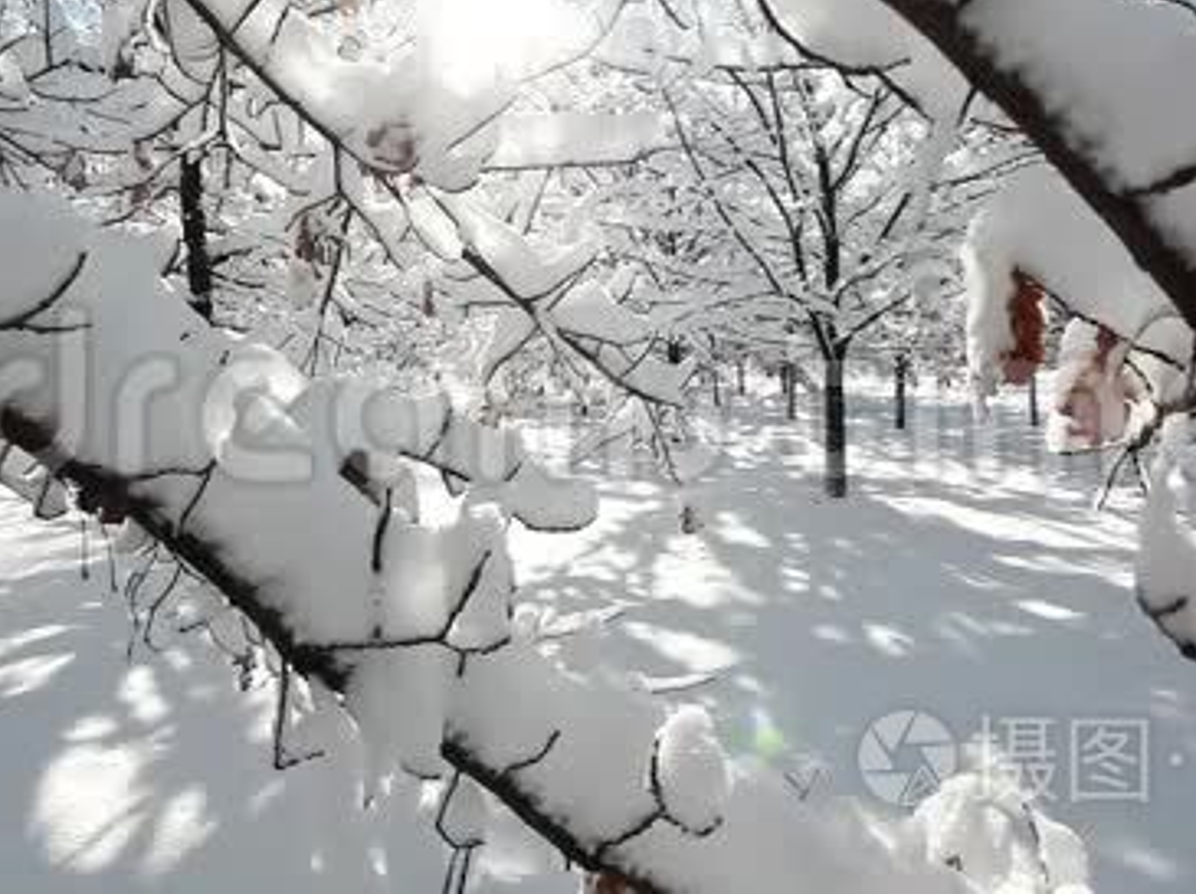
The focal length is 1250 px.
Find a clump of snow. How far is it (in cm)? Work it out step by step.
Pixel: (1174, 571)
Edges: (1168, 420), (1194, 659)
Size in the image = sqrt((1194 - 1168)^2 + (659 - 420)^2) = 240 px
Actual size ≈ 13.0 cm
Distance from the camera = focal length * actual size / size in the image = 1250 * 13.0 / 240 = 67.7 cm
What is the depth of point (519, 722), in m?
0.882
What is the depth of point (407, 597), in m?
0.843
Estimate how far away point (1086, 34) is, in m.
0.595
